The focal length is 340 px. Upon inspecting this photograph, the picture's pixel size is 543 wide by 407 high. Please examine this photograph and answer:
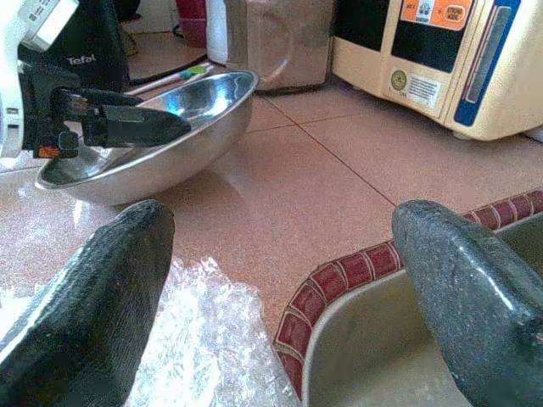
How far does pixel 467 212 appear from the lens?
0.802 feet

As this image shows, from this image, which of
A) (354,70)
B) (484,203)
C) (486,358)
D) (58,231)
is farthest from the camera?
(354,70)

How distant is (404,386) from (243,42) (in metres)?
0.393

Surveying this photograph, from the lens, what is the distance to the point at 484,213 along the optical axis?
0.244 metres

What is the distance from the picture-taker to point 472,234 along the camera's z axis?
0.069 meters

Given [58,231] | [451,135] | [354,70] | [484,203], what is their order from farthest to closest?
[354,70]
[451,135]
[484,203]
[58,231]

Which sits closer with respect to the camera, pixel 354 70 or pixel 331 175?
pixel 331 175

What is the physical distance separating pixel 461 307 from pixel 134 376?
6.8 centimetres

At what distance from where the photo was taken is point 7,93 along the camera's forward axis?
178mm

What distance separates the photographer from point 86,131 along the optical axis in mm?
209

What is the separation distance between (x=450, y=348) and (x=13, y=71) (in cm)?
23.1

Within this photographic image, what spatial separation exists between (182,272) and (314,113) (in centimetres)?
28.0

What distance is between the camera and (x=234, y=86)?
0.291 meters

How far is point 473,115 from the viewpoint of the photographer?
11.09 inches

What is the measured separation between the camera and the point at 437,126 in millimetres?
355

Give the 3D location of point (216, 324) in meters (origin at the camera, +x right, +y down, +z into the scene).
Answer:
(-0.020, 0.049, 0.128)

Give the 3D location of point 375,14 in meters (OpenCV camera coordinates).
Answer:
(0.109, -0.189, 0.344)

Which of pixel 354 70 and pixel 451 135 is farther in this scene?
pixel 354 70

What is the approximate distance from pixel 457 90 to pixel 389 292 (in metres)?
0.188

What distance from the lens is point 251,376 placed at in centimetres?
11.0

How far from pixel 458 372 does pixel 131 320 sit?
0.069m

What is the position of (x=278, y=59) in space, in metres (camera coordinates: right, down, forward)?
(0.011, -0.161, 0.391)

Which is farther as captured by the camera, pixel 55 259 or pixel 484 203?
pixel 484 203
